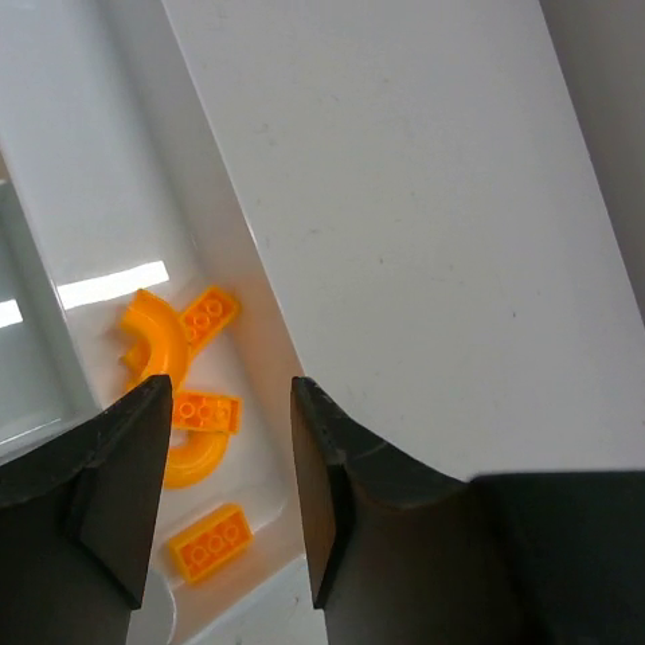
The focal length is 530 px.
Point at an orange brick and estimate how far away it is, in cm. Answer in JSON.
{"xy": [218, 538], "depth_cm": 20.8}
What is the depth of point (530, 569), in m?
0.03
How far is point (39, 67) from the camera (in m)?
0.21
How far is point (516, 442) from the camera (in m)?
0.34
